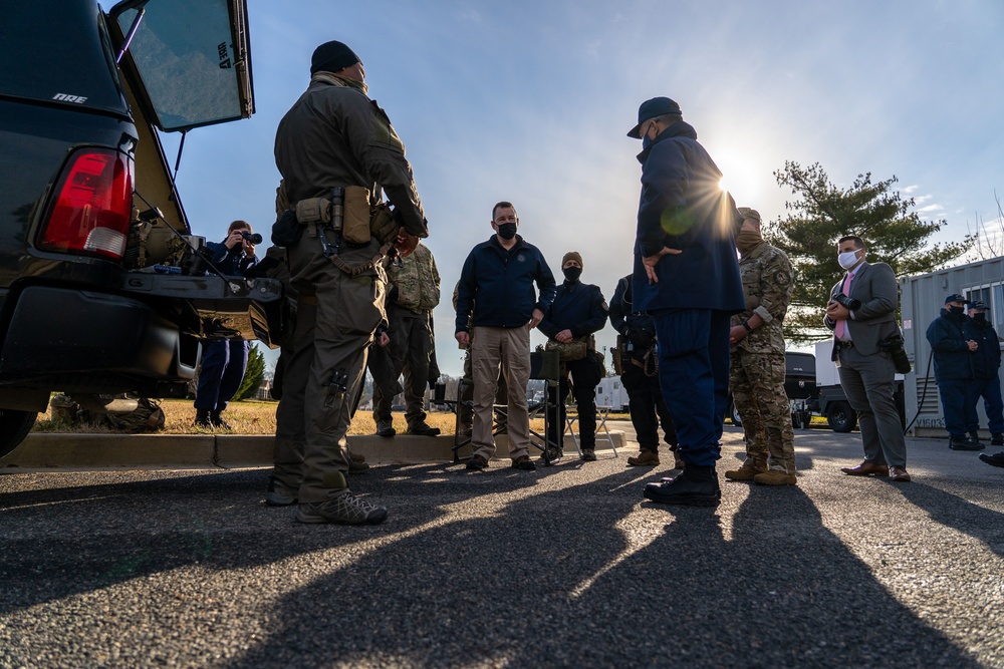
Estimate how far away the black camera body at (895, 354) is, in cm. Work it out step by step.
Opposite edges: (886, 336), (910, 372)
True span ≈ 31.6 cm
Span in pixels = √((910 − 886)² + (372 − 336)²) = 43 px
Focal length ≈ 630 px
Distance from the camera = focal length × true span ÷ span in pixels = 630 × 31.6 ÷ 43 = 463.0 cm
